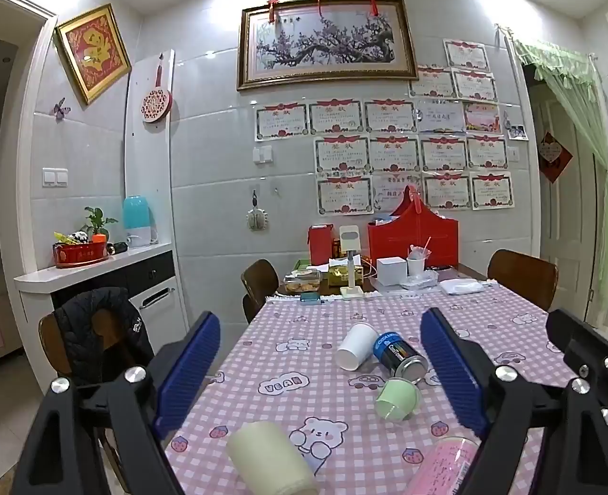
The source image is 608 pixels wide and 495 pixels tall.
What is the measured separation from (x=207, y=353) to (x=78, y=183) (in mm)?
1596

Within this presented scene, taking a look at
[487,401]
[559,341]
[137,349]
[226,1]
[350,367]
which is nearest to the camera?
[487,401]

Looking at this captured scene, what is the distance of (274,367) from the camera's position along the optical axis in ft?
1.86

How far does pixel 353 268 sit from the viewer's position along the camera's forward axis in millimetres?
987

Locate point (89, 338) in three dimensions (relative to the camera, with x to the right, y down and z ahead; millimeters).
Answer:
(-706, 304, 738)

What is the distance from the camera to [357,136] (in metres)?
1.39

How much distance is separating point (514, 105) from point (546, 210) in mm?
1153

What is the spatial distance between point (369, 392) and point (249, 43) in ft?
5.65

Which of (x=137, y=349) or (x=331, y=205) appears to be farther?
(x=331, y=205)

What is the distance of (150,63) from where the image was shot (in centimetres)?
141.7

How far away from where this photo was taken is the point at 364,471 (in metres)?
0.28

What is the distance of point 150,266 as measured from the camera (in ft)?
4.43

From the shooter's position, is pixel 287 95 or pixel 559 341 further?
pixel 287 95

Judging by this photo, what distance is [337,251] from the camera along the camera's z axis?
1.36 m

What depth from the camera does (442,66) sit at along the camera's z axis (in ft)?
4.14

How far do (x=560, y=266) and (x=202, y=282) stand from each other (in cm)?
272.9

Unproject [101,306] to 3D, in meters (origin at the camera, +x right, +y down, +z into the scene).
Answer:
(-0.713, 0.214, 0.837)

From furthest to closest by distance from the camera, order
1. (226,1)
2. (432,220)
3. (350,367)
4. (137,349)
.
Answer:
(226,1), (432,220), (137,349), (350,367)

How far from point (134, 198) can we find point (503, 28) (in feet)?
8.14

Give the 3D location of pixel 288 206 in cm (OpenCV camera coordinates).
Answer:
(-7.8, -20.9, 148.5)

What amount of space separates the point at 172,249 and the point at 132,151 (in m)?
0.66

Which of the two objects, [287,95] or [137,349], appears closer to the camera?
[137,349]

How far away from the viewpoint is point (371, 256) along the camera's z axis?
1311 mm
